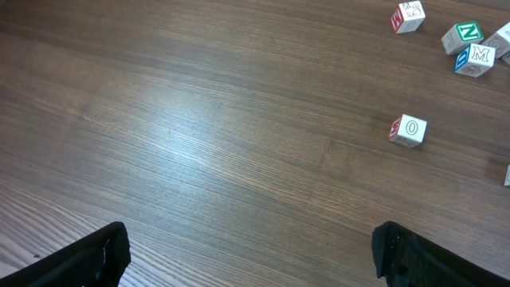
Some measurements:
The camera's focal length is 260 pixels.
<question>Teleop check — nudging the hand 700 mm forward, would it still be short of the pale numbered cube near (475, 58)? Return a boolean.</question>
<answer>false</answer>
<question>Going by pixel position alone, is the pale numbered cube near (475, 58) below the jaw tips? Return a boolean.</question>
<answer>False.</answer>
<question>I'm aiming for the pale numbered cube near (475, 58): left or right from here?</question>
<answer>Right, as far as I can tell.</answer>
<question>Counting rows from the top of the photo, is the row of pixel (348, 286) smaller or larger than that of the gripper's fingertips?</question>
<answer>The row number is larger for pixel (348, 286).</answer>
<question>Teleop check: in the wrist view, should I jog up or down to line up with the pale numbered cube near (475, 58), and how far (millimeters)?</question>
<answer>Target offset 23 mm up.</answer>
